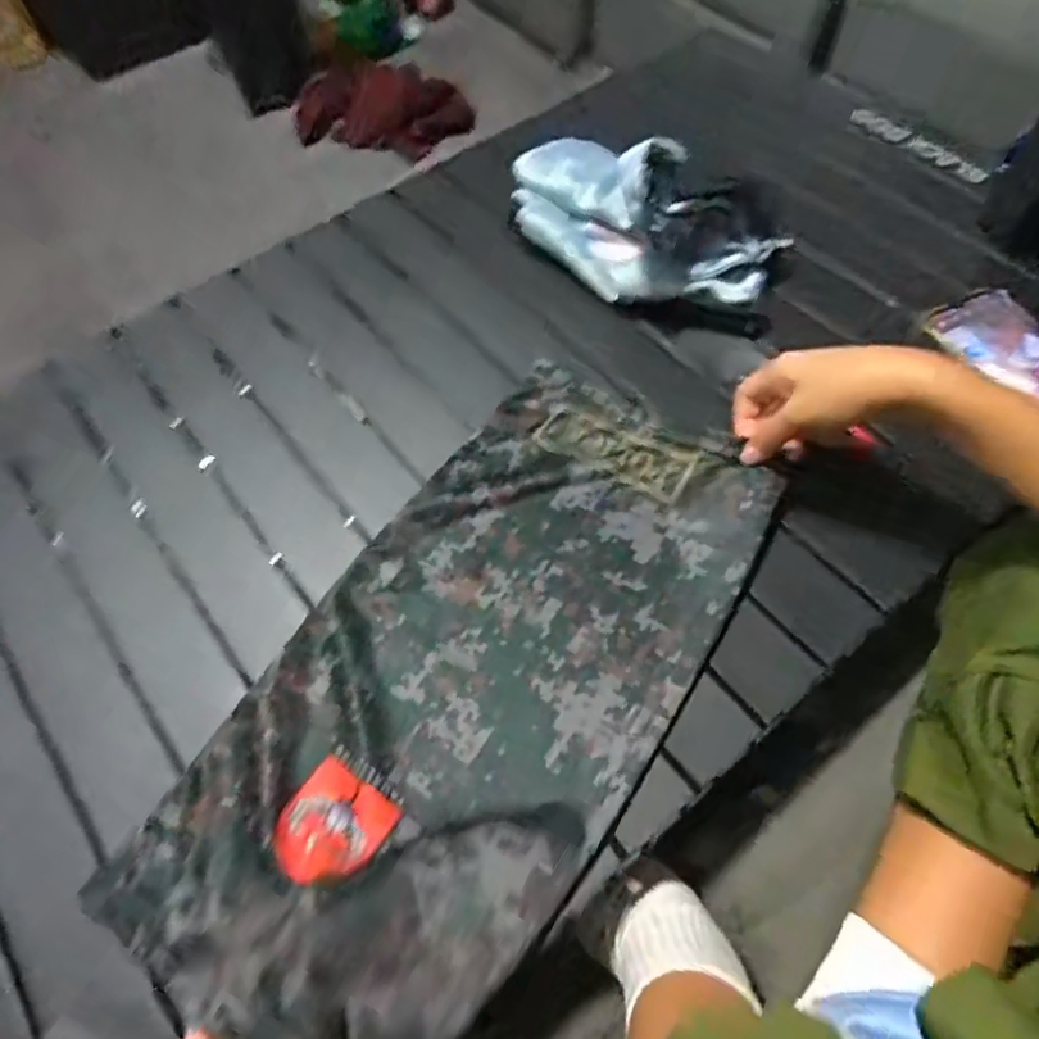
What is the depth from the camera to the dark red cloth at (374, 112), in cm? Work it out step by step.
Edge pixels: (299, 97), (474, 124)
True size across the line of sight ~ 37.1 cm
Size in pixels = sqrt((474 - 299)**2 + (124 - 97)**2) = 177 px
Focal length ~ 710 px
Distance = focal length * true size / size in pixels = 710 * 37.1 / 177 = 148.8 cm
